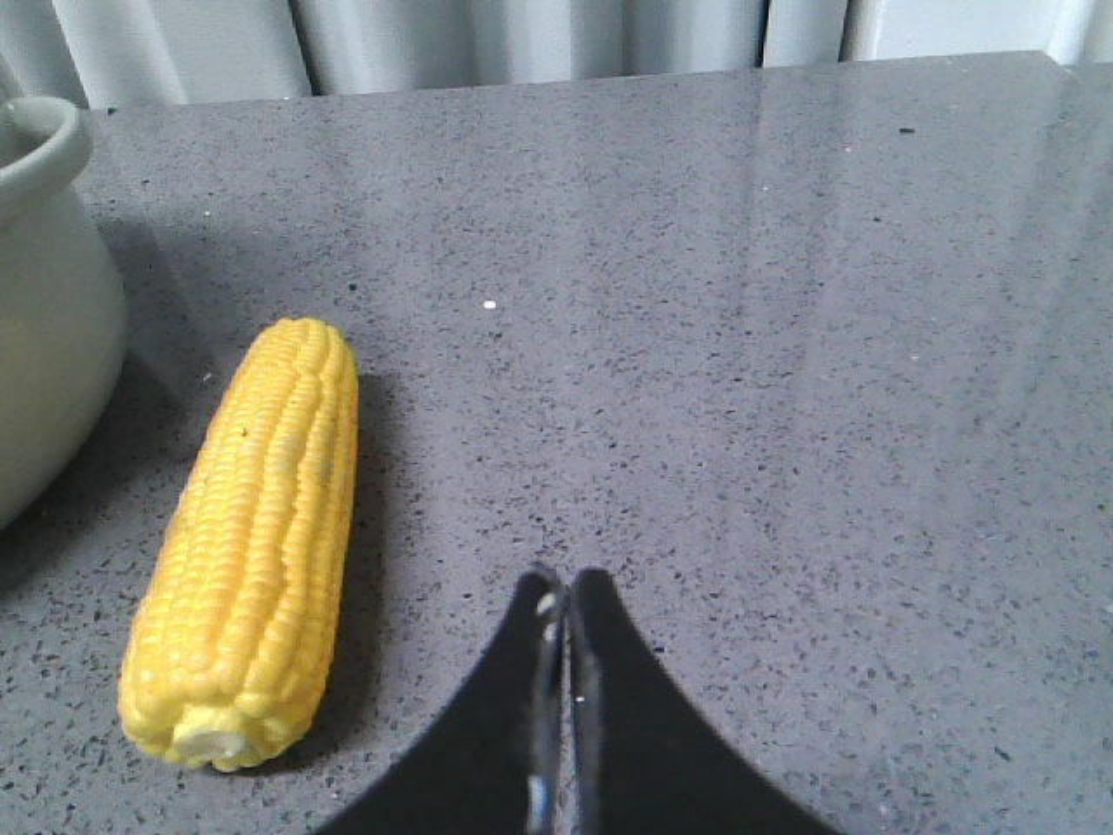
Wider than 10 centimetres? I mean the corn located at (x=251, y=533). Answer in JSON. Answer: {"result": false}
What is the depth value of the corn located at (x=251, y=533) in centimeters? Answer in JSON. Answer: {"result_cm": 22.5}
